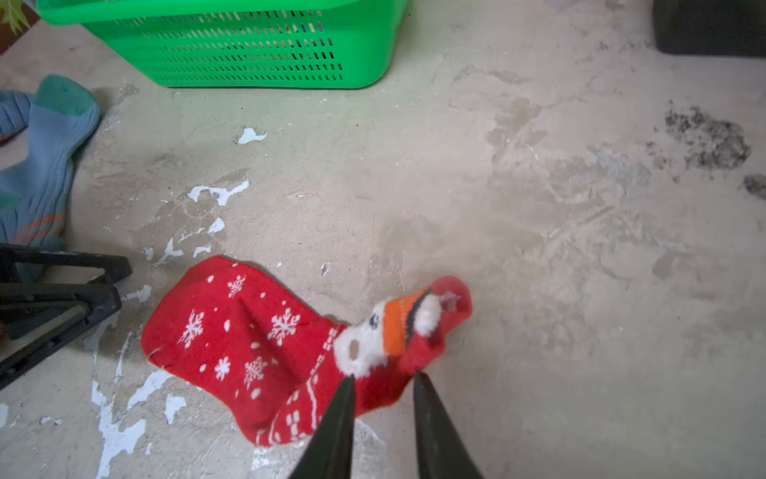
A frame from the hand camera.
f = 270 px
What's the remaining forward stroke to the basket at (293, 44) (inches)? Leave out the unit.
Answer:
8.6
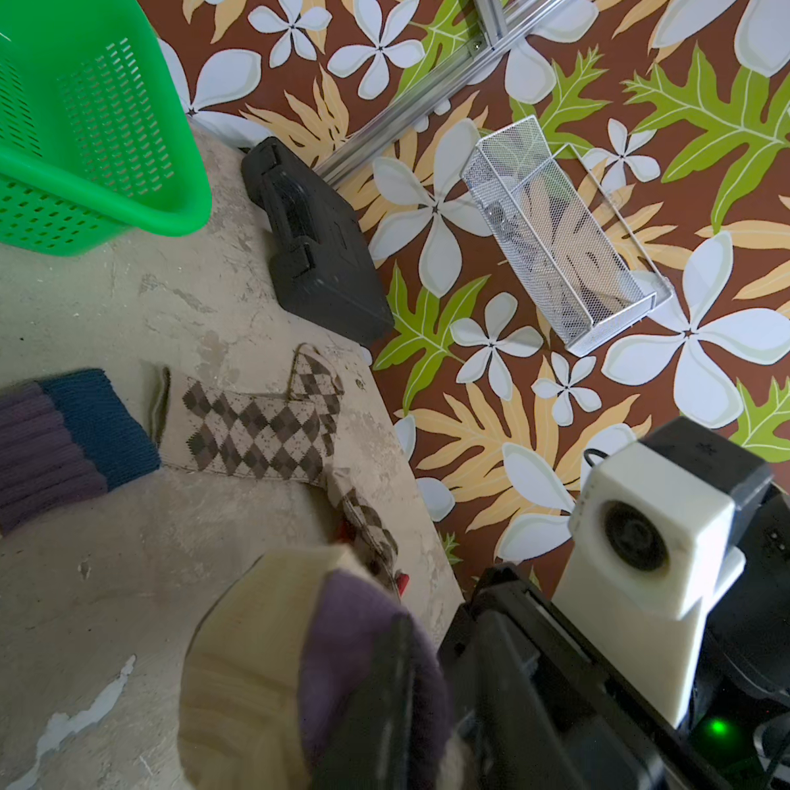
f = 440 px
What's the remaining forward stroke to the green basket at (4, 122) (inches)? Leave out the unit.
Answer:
11.8
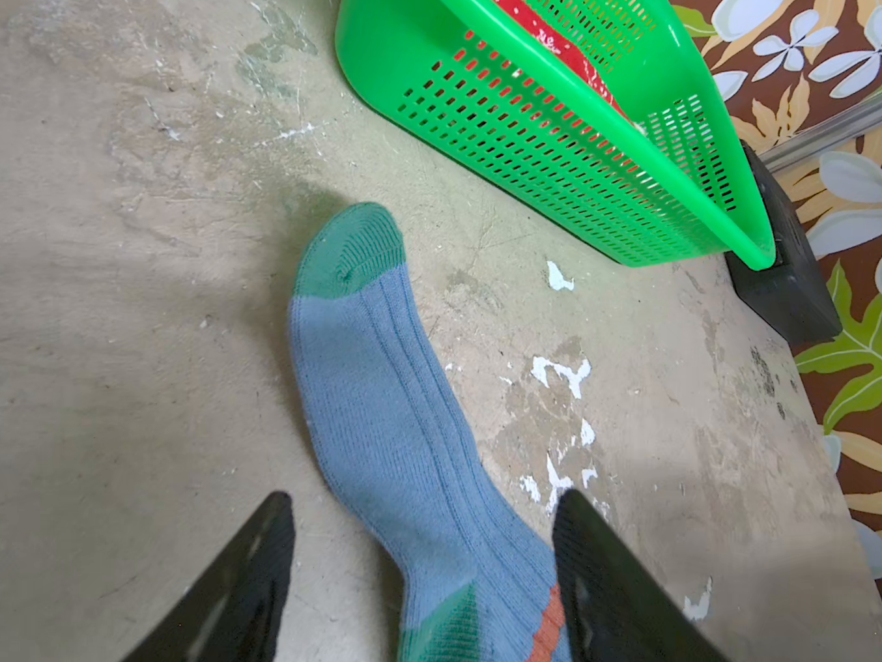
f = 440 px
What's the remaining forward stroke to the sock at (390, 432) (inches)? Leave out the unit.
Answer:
2.5
